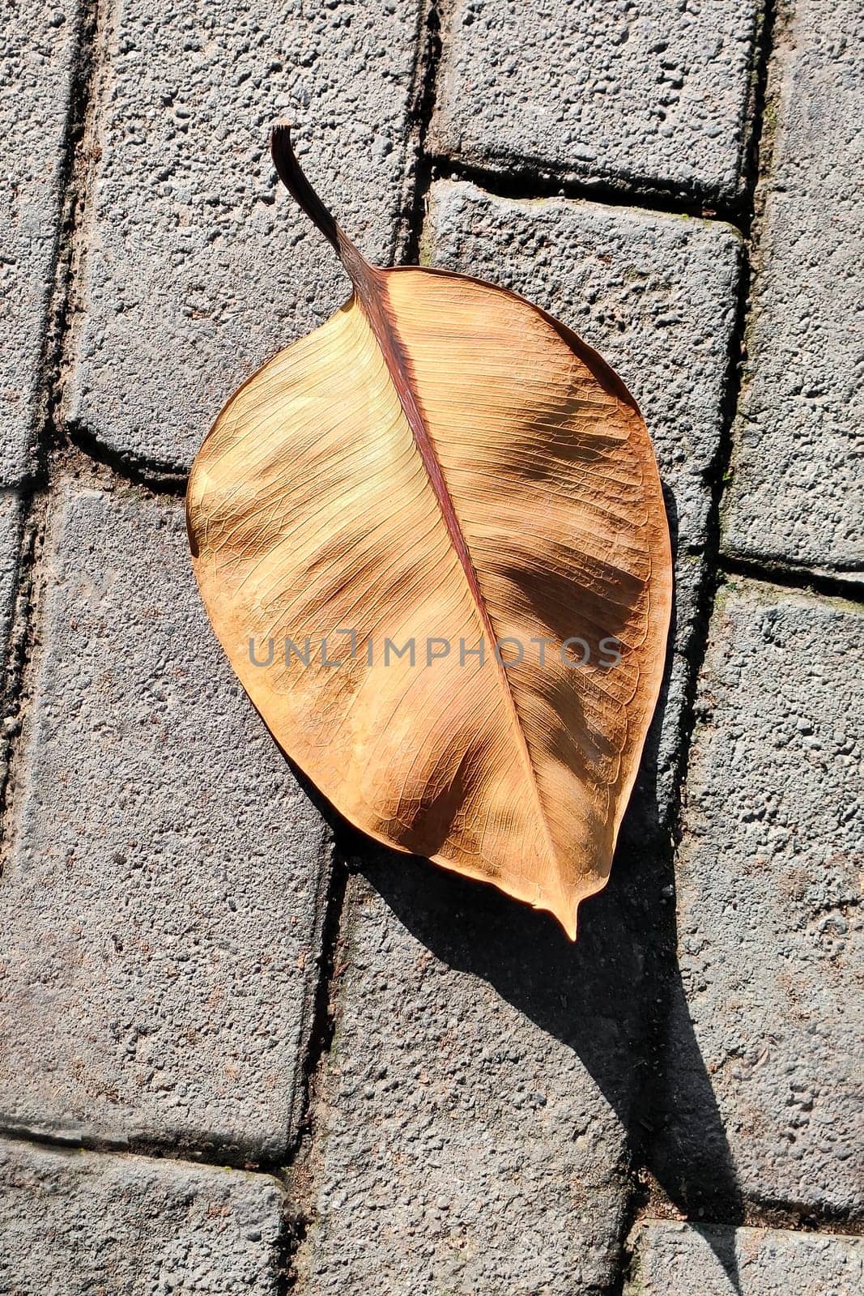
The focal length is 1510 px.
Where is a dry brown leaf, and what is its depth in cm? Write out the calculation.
Location: (440, 555)
Opposite edges: (285, 127), (570, 931)
Size in pixels = √((570 − 285)² + (931 − 127)²) = 853 px
Real size ≈ 25.1 cm
Depth = focal length × real size / size in pixels = 1510 × 25.1 / 853 = 44.4 cm
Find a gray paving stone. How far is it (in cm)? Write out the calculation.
Location: (636, 332)
Opposite edges: (569, 202), (667, 809)
Size in pixels = √((667 − 569)² + (809 − 202)²) = 615 px
Real size ≈ 20.4 cm
Depth = focal length × real size / size in pixels = 1510 × 20.4 / 615 = 50.1 cm
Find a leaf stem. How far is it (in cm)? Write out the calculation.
Location: (317, 206)
Opposite edges: (271, 133), (367, 289)
Size in pixels = √((367 − 271)² + (289 − 133)²) = 183 px
Real size ≈ 5.4 cm
Depth = focal length × real size / size in pixels = 1510 × 5.4 / 183 = 44.6 cm
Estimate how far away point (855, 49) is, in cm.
50.5
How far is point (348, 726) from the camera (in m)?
0.446
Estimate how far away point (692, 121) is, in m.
0.504
